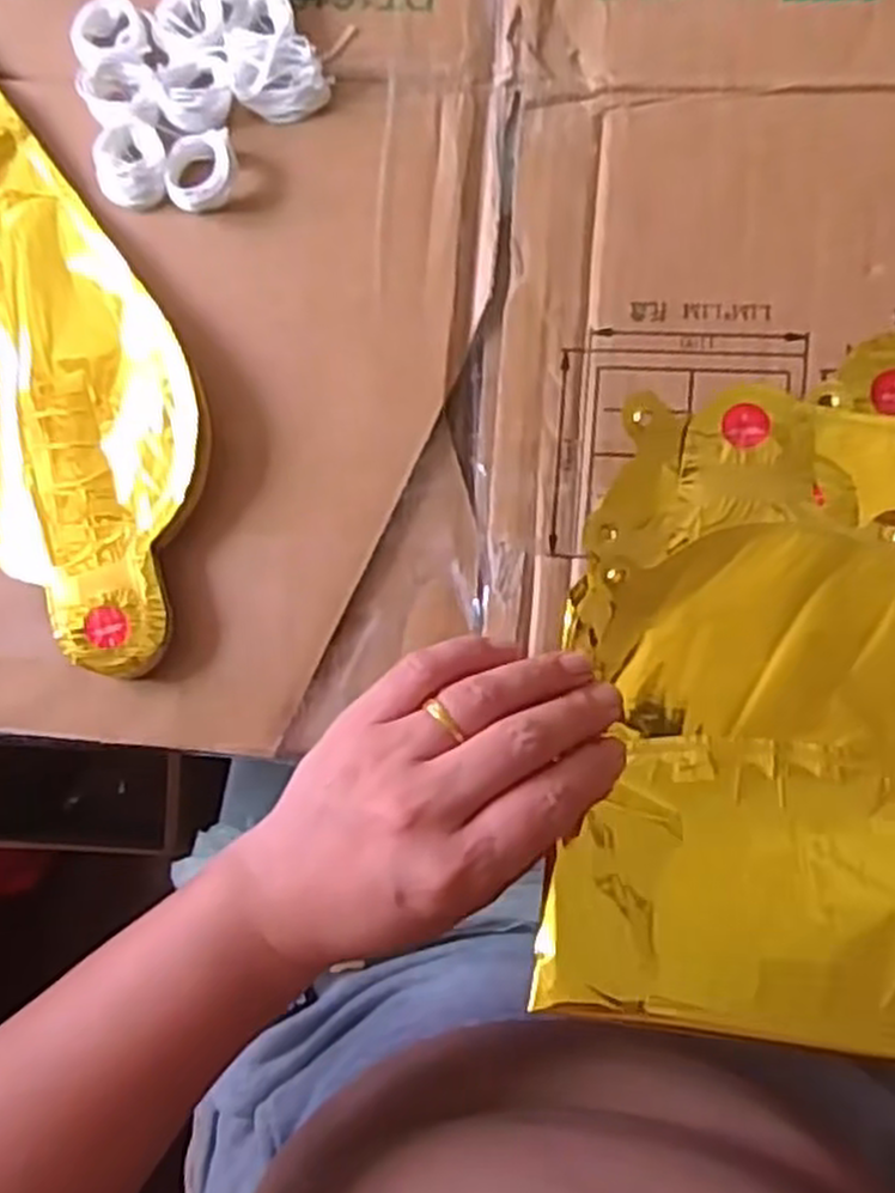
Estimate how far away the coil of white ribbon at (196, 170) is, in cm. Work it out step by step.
Edge pixels: (204, 131), (204, 213)
True size ≈ 2.9 cm
Size in the image = 213 − 131 = 82 px
Focal length ≈ 960 px
Distance from the camera = focal length × true size ÷ size in the image = 960 × 2.9 ÷ 82 = 34.0 cm
